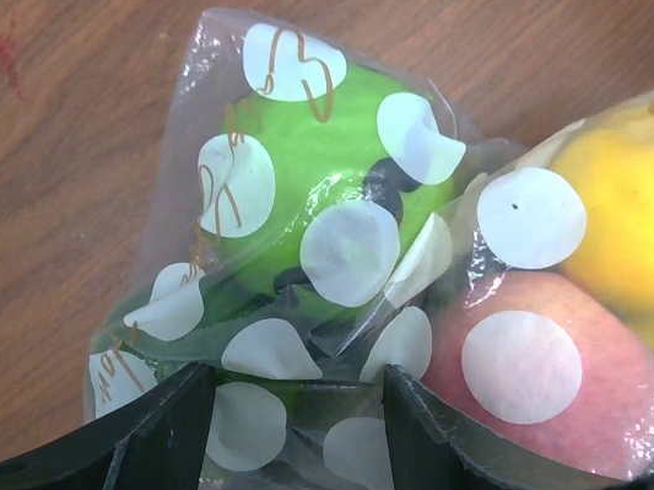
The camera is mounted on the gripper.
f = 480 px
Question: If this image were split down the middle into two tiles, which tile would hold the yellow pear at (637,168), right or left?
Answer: right

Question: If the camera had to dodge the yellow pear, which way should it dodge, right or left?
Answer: left

